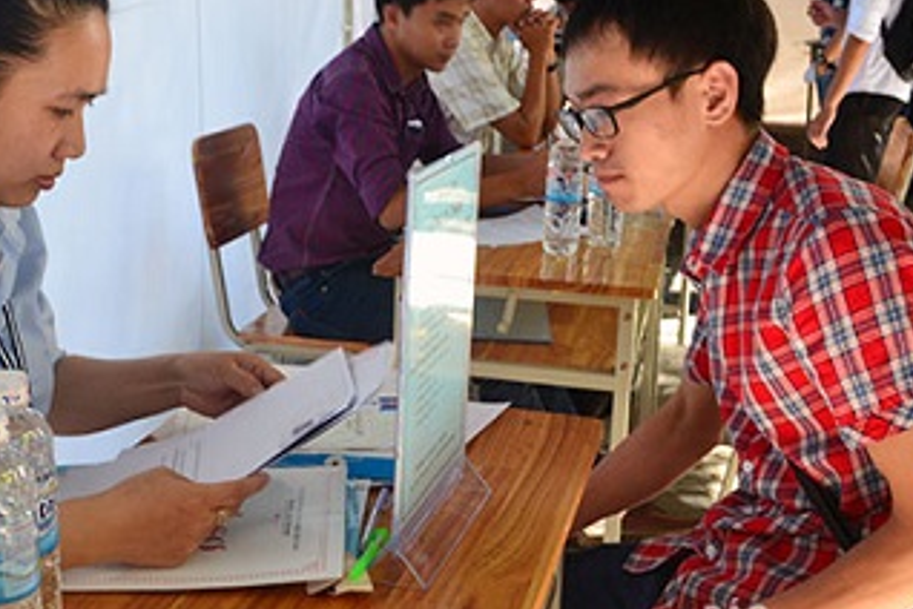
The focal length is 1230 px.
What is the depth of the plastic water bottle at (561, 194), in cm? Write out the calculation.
Edge pixels: (565, 134), (559, 258)
Physical size ≈ 23.4 cm
Size in pixels = √((565 − 559)² + (258 − 134)²) = 124 px
Depth = focal length × physical size ÷ size in pixels = 1230 × 23.4 ÷ 124 = 232.1 cm
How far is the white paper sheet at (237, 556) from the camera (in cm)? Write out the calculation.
Edge pixels: (64, 572), (345, 552)
Physical size ≈ 23.8 cm
Size in pixels = √((345 − 64)² + (572 − 552)²) = 282 px
Depth = focal length × physical size ÷ size in pixels = 1230 × 23.8 ÷ 282 = 103.8 cm
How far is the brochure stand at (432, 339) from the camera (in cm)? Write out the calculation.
Edge pixels: (451, 154), (435, 577)
Physical size ≈ 36.5 cm
Size in pixels = √((451 − 435)² + (577 − 154)²) = 423 px
Depth = focal length × physical size ÷ size in pixels = 1230 × 36.5 ÷ 423 = 106.1 cm
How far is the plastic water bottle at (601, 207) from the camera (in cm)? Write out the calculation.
Edge pixels: (591, 171), (591, 245)
Physical size ≈ 14.4 cm
Size in pixels = 245 − 171 = 74 px
Depth = focal length × physical size ÷ size in pixels = 1230 × 14.4 ÷ 74 = 239.4 cm
